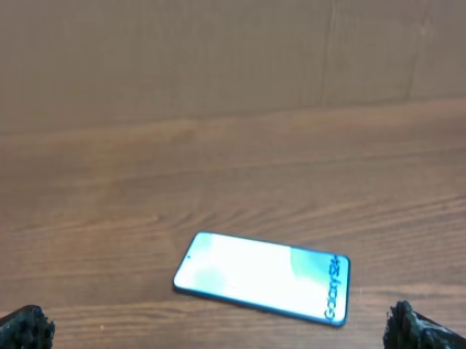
In the pointing direction, the distance still to close between the jaws and the phone is 19.0 centimetres.
To grasp the phone, the jaws have to slide right.
